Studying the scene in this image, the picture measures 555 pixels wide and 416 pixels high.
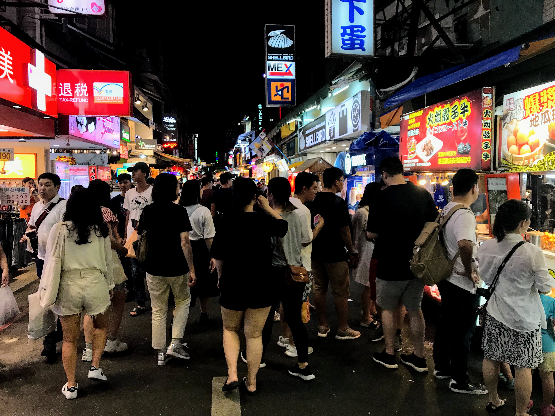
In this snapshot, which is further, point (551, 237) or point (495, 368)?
point (551, 237)

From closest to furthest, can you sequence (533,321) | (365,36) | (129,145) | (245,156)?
(533,321), (365,36), (129,145), (245,156)

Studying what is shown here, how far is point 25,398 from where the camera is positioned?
346cm

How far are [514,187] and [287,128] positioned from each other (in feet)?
59.5

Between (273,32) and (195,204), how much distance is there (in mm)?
13252

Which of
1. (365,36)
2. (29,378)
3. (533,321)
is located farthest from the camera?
(365,36)

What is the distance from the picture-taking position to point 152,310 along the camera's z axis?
12.9 feet

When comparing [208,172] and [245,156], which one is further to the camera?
[245,156]

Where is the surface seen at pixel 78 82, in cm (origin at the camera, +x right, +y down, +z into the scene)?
(-547, -345, 993)

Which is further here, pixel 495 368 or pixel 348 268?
pixel 348 268

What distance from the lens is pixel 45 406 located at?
10.9 feet

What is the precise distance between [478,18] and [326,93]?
19.4ft

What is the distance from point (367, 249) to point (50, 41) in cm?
1328

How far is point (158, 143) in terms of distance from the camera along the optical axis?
31656 millimetres

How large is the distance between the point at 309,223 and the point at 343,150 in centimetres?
1136

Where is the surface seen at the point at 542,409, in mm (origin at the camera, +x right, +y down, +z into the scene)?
(2251, 1712, 3076)

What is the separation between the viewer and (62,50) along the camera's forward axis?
1355cm

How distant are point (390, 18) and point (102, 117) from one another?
975cm

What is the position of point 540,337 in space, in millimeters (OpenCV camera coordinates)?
(2167, 1067, 2979)

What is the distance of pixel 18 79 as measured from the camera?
713cm

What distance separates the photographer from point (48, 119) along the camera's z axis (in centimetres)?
913

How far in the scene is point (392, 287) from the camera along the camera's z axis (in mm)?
3816

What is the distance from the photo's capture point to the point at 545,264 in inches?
114
